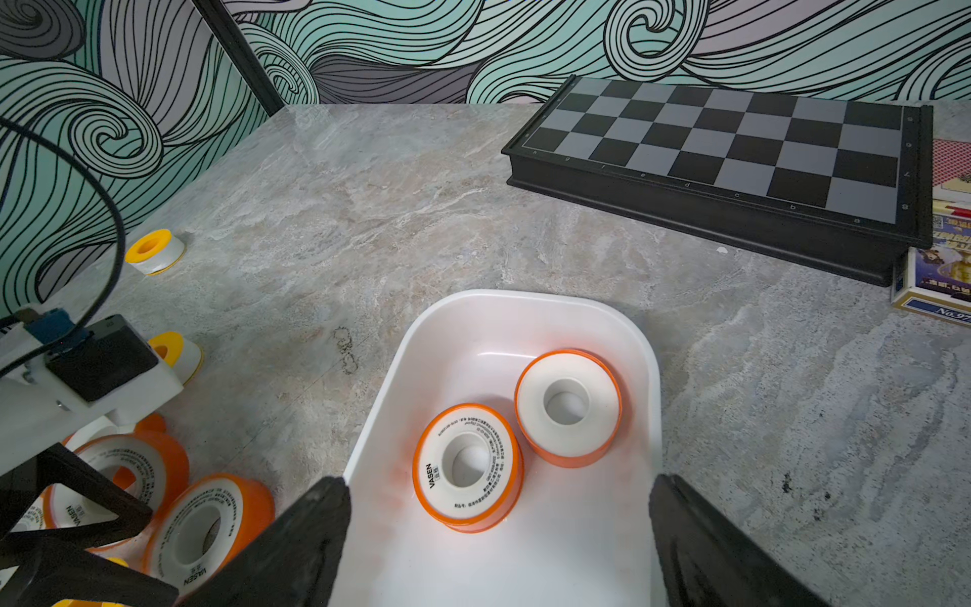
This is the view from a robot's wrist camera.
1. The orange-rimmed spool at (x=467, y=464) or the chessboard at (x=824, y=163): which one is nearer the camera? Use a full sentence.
Weighing the orange-rimmed spool at (x=467, y=464) against the chessboard at (x=824, y=163) for camera distance, the nearer is the orange-rimmed spool.
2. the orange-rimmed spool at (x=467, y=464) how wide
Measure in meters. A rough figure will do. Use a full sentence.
In reality, the orange-rimmed spool at (x=467, y=464) is 0.07 meters wide.
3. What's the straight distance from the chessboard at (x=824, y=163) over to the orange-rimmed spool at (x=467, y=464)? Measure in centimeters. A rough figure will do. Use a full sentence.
The vector from the chessboard at (x=824, y=163) to the orange-rimmed spool at (x=467, y=464) has a length of 38 centimeters.
